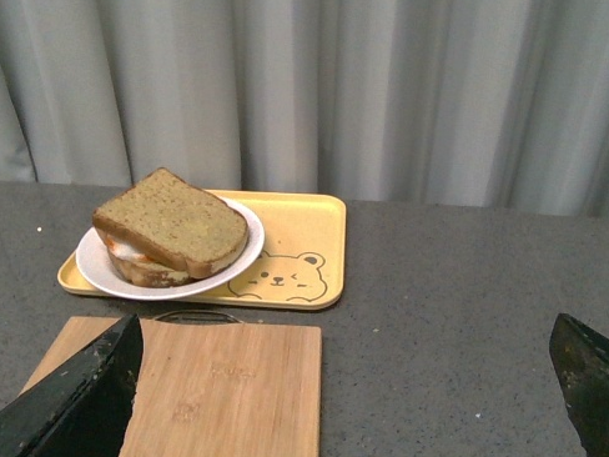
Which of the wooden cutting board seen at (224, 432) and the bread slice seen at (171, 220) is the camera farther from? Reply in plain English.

It's the bread slice.

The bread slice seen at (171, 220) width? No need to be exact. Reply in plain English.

14 centimetres or so.

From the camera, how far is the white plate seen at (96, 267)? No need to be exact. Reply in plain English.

It's about 53 centimetres away.

